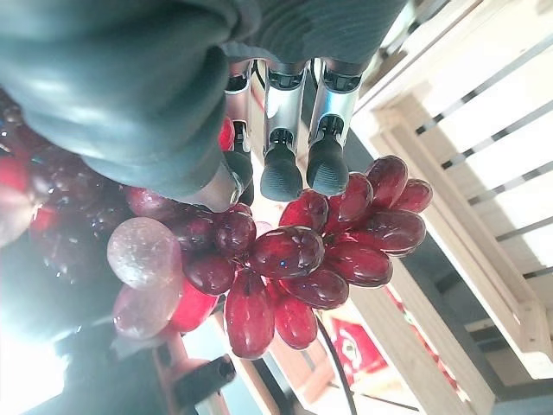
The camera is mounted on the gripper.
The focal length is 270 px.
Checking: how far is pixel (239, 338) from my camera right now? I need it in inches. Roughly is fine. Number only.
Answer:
4
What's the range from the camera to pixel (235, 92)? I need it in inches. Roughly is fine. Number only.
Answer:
5
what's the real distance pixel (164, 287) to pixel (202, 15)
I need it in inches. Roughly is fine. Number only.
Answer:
4
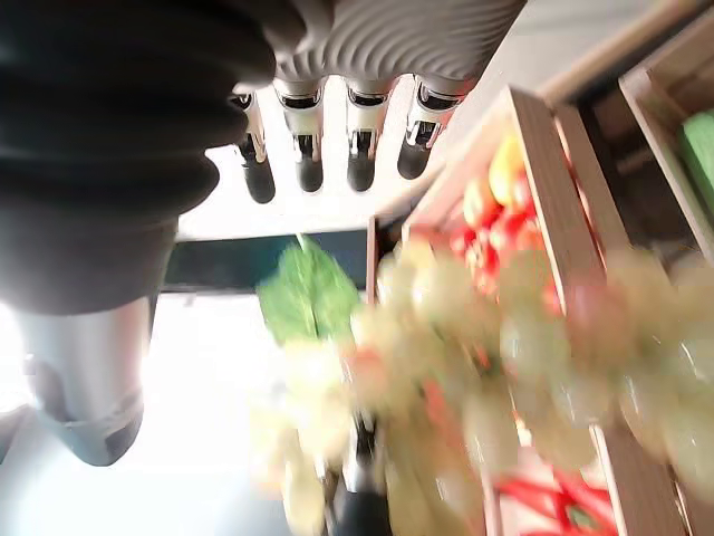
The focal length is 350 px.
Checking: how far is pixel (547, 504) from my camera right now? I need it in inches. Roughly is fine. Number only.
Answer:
19
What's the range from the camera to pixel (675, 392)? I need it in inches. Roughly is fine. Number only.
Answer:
4
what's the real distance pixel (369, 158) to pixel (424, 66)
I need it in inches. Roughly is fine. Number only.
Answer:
3
